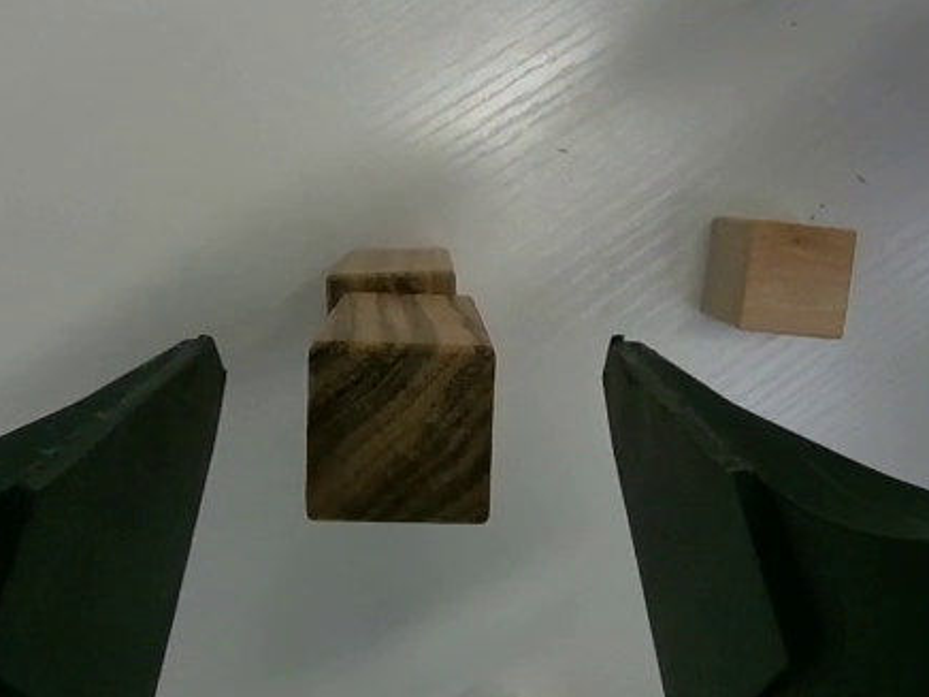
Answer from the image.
[request] In a pixel editor, which arrow, left or right, would you hold to drag a marker placed on the wood cube located at (422, 269) over to the wood block located at (776, 273)?
[reply] right
[request] If the image were mirrored left-to-right, which side would the wood cube located at (422, 269) be on relative to the wood block located at (776, 273), left or right?
[reply] right
